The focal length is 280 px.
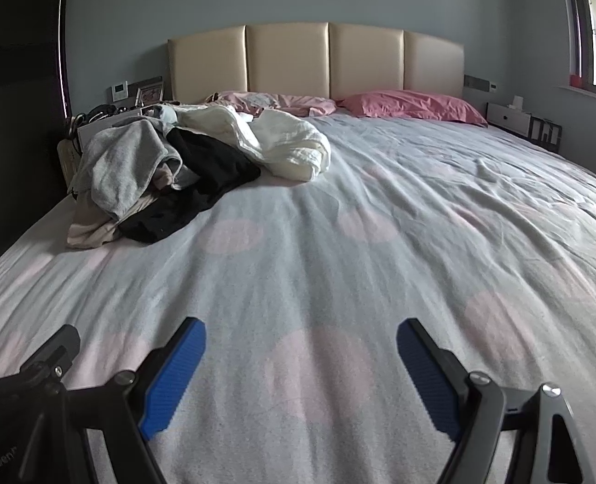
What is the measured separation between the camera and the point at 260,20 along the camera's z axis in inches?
49.21

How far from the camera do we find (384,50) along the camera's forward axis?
132.7cm

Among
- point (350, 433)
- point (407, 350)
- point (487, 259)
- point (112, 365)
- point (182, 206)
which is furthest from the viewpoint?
point (182, 206)

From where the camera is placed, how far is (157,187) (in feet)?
1.155

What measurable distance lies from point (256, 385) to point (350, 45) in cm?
170.3

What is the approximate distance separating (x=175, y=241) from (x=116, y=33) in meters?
1.883

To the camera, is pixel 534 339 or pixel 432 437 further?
pixel 534 339

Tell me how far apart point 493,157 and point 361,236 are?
60.8 centimetres

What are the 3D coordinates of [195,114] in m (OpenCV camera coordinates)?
(-0.195, -0.242, 0.476)

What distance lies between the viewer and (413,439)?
11.9 cm

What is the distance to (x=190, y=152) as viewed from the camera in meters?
0.376

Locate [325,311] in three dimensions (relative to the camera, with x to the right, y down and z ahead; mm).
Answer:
(20, 52, 206)

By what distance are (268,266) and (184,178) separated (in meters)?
0.217

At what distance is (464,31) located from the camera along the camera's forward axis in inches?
50.26

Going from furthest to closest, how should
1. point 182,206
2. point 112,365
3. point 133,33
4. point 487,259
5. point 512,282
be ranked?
point 133,33
point 182,206
point 487,259
point 512,282
point 112,365

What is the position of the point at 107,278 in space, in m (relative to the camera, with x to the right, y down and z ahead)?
(-0.194, 0.037, 0.240)

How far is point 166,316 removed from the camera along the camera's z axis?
201 mm

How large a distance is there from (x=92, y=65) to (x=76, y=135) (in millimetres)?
577

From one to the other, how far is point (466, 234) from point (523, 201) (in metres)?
0.216

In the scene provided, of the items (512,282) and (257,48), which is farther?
(257,48)

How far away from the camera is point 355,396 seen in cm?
14.7

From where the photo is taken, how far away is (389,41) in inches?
51.01

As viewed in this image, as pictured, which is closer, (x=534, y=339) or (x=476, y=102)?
(x=534, y=339)
